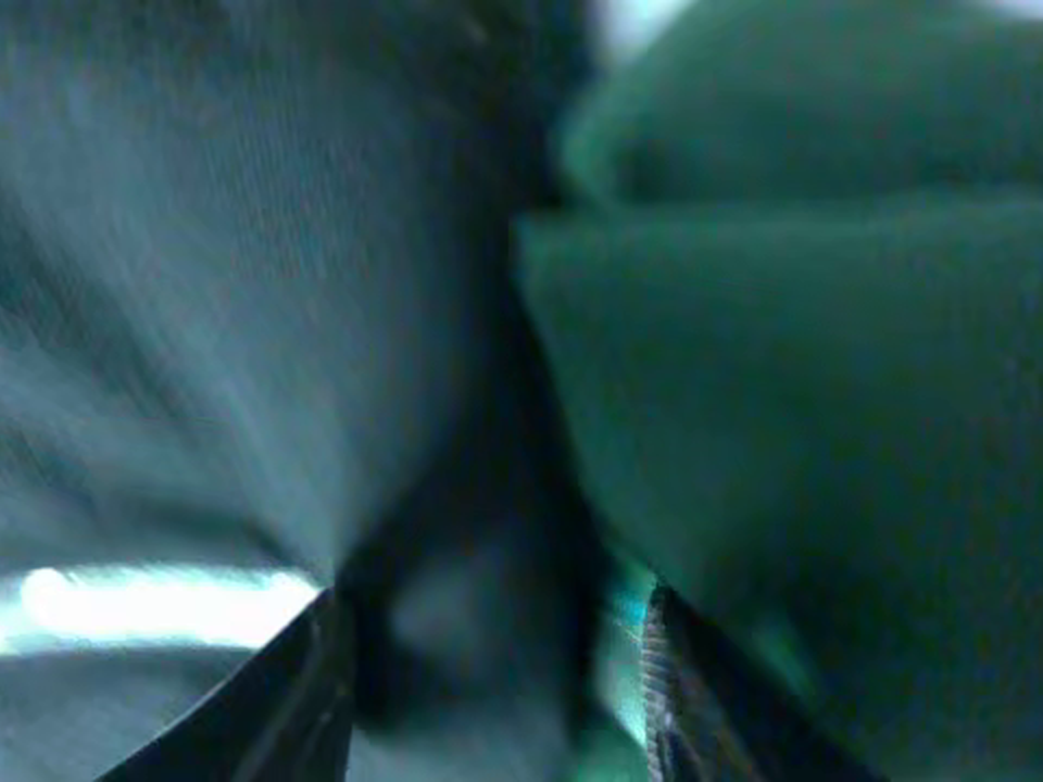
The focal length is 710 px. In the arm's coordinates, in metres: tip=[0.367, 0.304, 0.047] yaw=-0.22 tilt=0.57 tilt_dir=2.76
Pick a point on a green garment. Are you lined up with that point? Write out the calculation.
Green garment: at (863, 272)
Going straight down, the gripper lands at: (551, 595)
Gap right in the picture ≈ 0.034 m
Gap up in the picture ≈ 0.052 m
Picture right, in the arm's axes = (cos(yaw), sin(yaw)) = (cos(-0.22), sin(-0.22)) = (0.976, -0.218)
Picture up, in the arm's axes = (-sin(yaw), cos(yaw)) = (0.218, 0.976)
Move = gap right × picture right + gap up × picture up = 0.034 × (0.976, -0.218) + 0.052 × (0.218, 0.976) = (0.045, 0.043) m
Target = tip + move = (0.367, 0.304) + (0.045, 0.043) = (0.412, 0.347) m
Distance to move = √(0.045² + 0.043²) = 0.062 m
Lined up (within 0.02 m)? 0.062 ≥ 0.02, so no
